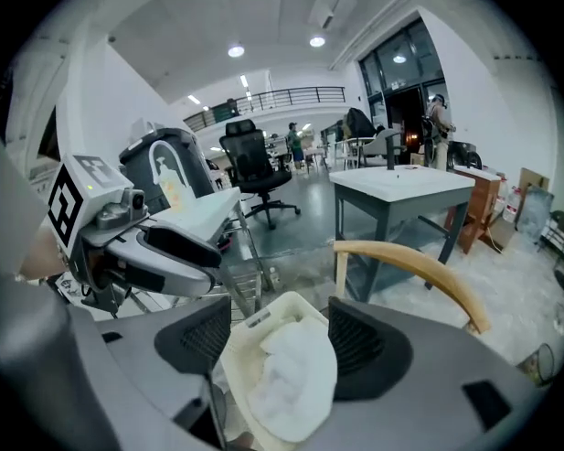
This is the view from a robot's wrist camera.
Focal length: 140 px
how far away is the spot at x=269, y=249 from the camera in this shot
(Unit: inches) The camera is 41.8 inches from the spot at x=269, y=249.
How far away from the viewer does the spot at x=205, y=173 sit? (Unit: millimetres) The camera is 1050 millimetres from the spot at x=205, y=173.
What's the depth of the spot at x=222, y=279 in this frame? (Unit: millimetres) Estimated at 402 millimetres.
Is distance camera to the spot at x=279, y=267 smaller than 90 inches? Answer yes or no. Yes
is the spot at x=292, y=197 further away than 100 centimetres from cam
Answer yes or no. Yes
